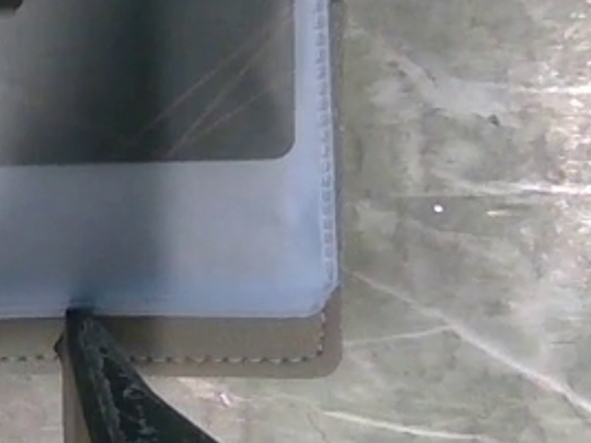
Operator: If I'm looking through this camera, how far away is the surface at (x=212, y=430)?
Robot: The estimated depth of the surface at (x=212, y=430) from the camera is 0.160 m.
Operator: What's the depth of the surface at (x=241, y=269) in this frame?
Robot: Relative to the camera, the surface at (x=241, y=269) sits at a depth of 0.140 m.
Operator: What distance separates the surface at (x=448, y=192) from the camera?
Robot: Looking through the camera, the surface at (x=448, y=192) is about 0.145 m away.
